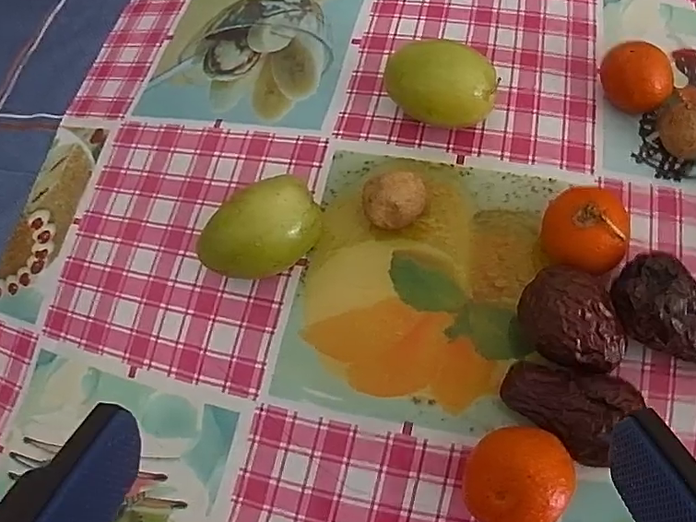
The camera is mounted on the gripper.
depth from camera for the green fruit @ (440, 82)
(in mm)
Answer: That's 232 mm.
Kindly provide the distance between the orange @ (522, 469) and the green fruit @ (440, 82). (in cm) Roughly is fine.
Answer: About 16 cm apart.
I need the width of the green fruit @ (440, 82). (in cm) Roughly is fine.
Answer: Around 5 cm, I'd say.
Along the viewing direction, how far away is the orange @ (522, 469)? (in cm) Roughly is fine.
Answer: It's 17 cm away.
